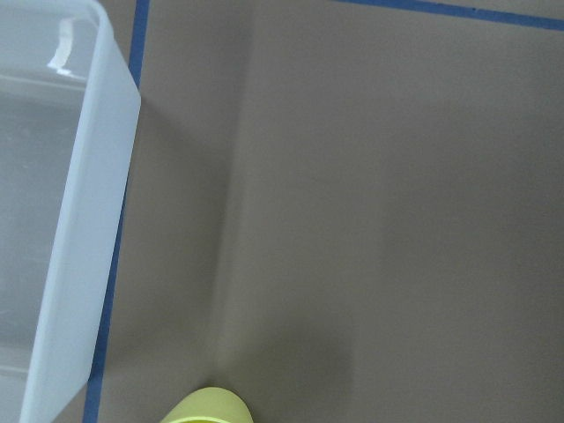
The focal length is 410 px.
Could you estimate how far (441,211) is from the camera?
0.319m

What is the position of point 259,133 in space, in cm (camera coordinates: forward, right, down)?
(31.4, -1.8, -6.2)

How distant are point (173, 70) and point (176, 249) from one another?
0.137 meters

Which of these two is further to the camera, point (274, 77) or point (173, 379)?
point (274, 77)

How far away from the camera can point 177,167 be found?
1.006 ft

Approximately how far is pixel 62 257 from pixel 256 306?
14.1 centimetres

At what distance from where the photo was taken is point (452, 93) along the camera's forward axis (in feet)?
1.078

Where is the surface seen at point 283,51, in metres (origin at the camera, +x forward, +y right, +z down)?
(0.321, 0.001, -0.127)

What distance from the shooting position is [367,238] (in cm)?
31.3

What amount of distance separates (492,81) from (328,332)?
0.787 ft

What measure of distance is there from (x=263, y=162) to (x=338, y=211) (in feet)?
0.226

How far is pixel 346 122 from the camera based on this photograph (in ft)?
1.049

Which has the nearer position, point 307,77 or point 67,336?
point 67,336

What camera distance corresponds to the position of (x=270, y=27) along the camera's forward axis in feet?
1.057

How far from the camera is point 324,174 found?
0.315 m

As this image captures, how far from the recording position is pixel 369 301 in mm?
308

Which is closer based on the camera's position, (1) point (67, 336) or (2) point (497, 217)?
(1) point (67, 336)

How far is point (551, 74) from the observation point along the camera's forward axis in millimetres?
337

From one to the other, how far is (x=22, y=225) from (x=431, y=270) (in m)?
0.303

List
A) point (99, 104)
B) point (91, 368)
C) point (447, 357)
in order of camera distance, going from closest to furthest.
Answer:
point (99, 104), point (91, 368), point (447, 357)

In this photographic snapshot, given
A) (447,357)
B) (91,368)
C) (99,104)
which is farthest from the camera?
(447,357)

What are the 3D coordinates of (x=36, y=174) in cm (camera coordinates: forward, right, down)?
(29.7, -17.9, -2.9)

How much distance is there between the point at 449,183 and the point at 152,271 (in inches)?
9.29
